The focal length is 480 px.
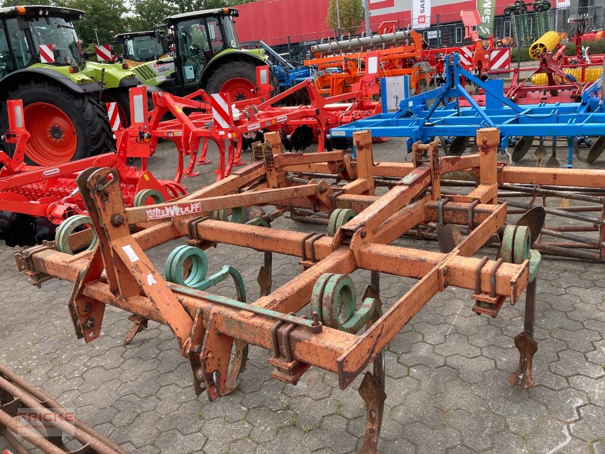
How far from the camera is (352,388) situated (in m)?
2.58

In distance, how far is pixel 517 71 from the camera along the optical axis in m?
7.92

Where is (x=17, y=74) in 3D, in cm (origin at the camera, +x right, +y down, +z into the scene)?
(-403, -215, 681)

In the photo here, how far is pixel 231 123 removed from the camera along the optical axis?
5.54m

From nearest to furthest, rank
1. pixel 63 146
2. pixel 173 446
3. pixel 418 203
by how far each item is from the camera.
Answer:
pixel 173 446
pixel 418 203
pixel 63 146

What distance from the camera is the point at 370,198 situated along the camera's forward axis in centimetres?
307

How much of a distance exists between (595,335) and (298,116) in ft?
15.3

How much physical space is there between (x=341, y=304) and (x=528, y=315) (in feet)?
3.39

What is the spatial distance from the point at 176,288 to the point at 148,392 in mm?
915

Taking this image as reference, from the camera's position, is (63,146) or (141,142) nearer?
(141,142)

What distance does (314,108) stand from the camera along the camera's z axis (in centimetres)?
681

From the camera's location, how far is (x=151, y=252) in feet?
15.6

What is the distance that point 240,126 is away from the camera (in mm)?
5562

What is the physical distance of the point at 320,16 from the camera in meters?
30.9

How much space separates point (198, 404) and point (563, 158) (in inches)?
235

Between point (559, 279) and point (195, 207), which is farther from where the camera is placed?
point (559, 279)

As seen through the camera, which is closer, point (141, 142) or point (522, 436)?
point (522, 436)

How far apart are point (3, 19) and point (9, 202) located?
424cm

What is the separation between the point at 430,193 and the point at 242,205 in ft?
3.93

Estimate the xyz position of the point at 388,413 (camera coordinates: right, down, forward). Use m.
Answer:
(0.42, 0.91, 2.36)

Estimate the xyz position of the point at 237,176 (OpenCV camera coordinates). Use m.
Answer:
(-0.46, -0.35, 3.41)

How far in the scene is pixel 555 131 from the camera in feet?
14.9

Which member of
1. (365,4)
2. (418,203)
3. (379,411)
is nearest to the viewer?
(379,411)
